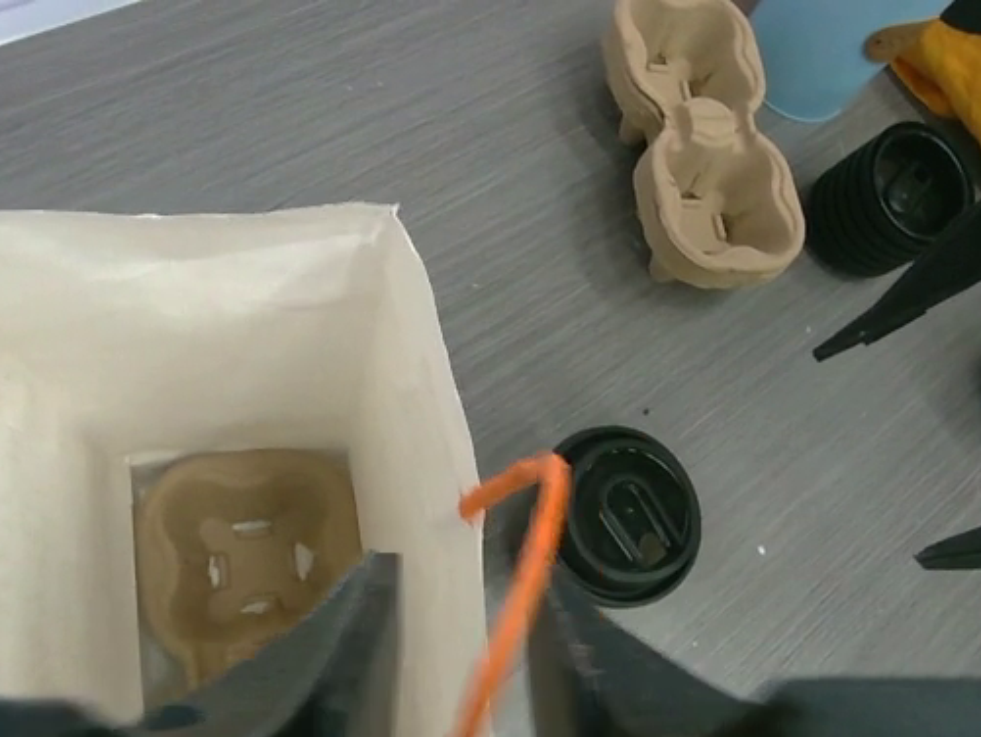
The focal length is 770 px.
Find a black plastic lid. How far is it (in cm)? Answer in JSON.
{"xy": [633, 520], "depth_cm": 36.8}
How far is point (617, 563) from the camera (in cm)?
36.0
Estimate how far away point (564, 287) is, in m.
0.514
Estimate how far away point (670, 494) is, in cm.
37.5
